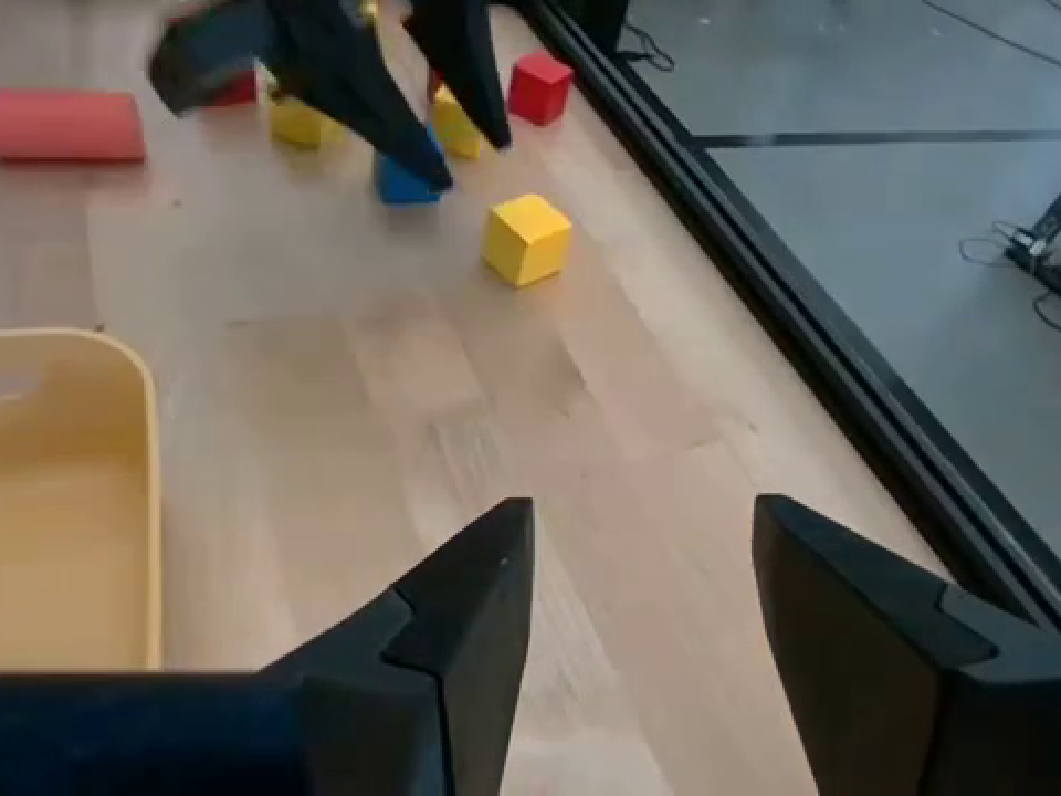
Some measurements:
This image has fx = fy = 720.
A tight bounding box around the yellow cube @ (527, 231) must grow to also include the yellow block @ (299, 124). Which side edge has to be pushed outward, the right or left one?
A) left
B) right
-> A) left
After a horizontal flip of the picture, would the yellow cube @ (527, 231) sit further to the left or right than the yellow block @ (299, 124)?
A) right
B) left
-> B) left
